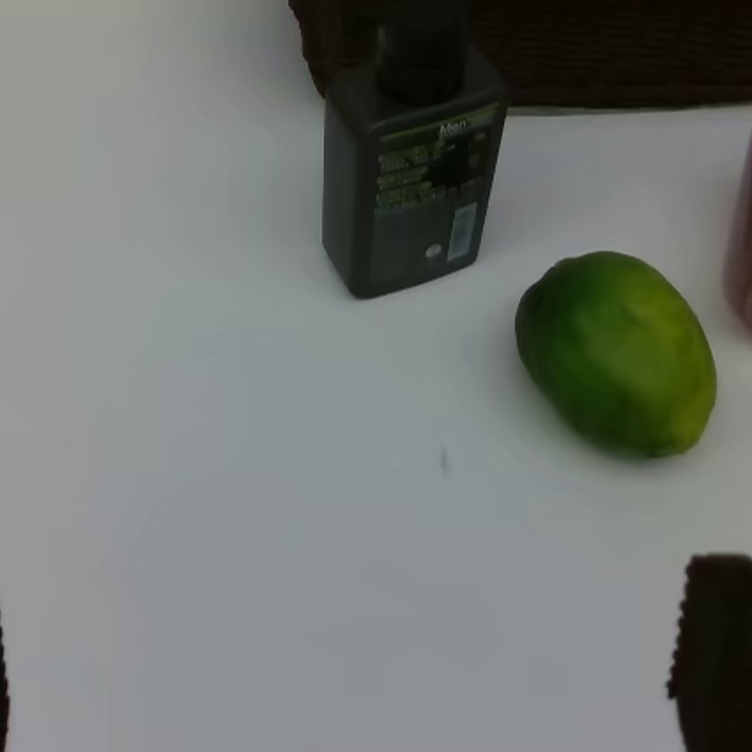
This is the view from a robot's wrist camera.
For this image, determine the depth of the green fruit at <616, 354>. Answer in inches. 12.9 in, roughly.
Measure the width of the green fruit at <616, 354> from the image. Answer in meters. It's about 0.051 m across.
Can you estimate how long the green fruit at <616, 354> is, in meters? around 0.072 m
